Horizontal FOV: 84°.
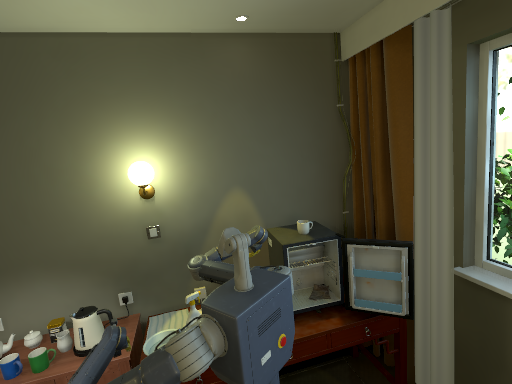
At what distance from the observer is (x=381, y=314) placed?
5.546ft

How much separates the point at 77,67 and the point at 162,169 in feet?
2.49

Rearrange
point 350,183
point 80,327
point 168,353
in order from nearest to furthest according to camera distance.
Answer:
point 168,353, point 80,327, point 350,183

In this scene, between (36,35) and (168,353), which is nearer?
(168,353)

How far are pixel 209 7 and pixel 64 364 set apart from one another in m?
2.06

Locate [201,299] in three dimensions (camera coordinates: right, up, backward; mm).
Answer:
(-392, -774, -2057)

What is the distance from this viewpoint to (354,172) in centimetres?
221.2

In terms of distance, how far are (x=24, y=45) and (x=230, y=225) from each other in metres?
1.61

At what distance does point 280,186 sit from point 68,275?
152.2 cm

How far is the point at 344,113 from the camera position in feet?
7.10

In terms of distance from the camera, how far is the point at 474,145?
162.7cm

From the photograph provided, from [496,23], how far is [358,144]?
0.99 m

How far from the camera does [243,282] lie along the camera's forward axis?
37.51 inches

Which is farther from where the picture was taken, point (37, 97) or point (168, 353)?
point (37, 97)

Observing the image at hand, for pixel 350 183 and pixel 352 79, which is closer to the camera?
pixel 352 79

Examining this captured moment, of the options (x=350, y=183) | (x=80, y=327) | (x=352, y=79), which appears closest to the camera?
(x=80, y=327)

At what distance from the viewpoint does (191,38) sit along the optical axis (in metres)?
1.83

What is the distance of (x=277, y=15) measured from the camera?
1.71 m

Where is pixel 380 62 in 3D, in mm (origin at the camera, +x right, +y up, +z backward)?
(828, 861, -1900)

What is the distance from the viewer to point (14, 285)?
1.75m

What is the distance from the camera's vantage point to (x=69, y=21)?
153.4 cm

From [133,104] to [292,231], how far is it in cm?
131.8

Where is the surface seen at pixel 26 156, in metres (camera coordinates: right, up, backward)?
(-1.351, 0.209, -1.683)
